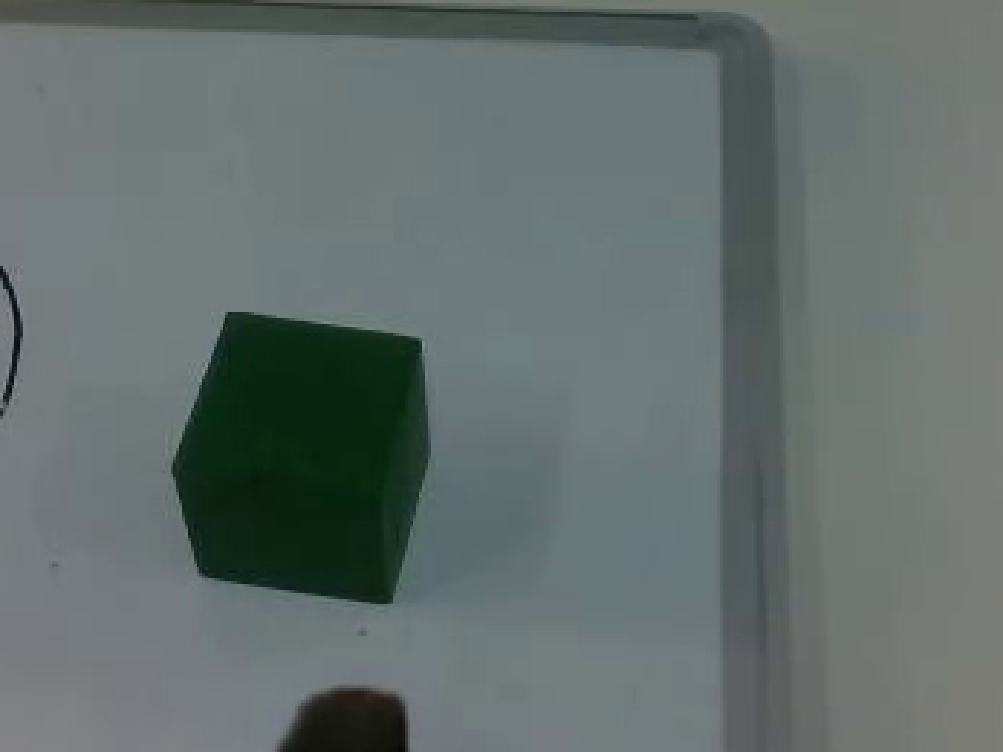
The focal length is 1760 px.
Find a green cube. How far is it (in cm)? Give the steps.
Pixel: (302, 455)
Opposite edges: (282, 589), (320, 325)
Size in pixels = sqrt((320 - 282)**2 + (589 - 325)**2) = 267 px
Real size ~ 6.5 cm
Depth = focal length * real size / size in pixels = 1760 * 6.5 / 267 = 42.8 cm
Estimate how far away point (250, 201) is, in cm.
52.7
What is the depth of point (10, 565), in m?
0.443
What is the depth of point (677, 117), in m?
0.547
